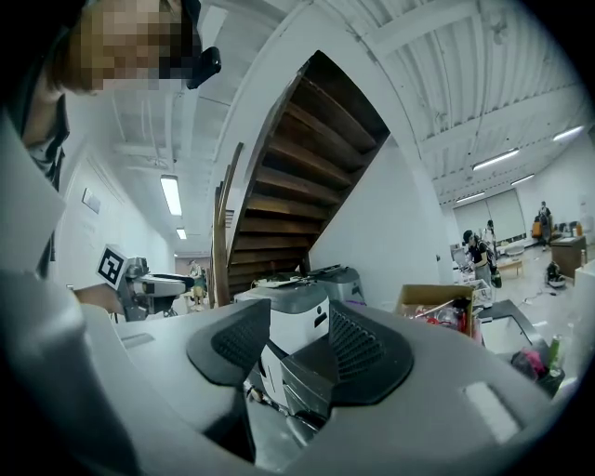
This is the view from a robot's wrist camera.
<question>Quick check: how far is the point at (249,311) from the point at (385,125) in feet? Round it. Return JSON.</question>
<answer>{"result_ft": 6}</answer>
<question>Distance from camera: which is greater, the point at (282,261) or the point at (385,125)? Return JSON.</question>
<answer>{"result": "point at (282,261)"}</answer>
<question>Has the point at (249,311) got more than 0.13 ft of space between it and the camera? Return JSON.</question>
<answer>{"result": true}</answer>
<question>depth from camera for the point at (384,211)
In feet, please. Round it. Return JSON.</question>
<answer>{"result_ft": 5}</answer>
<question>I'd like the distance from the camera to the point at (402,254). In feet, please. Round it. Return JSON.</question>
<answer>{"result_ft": 4}</answer>
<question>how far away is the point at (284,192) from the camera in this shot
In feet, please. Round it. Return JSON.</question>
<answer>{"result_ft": 4}</answer>
